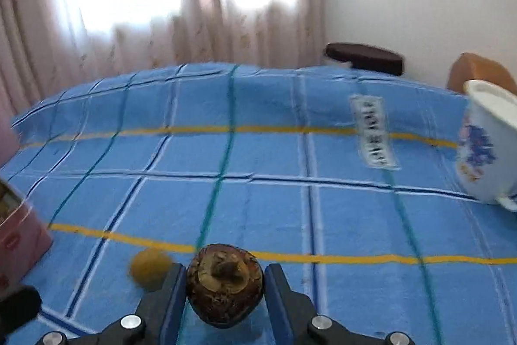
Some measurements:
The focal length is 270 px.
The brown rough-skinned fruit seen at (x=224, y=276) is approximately 4 centimetres in width.
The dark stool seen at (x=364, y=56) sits 143 centimetres from the camera.
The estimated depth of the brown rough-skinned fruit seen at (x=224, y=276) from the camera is 12 centimetres.
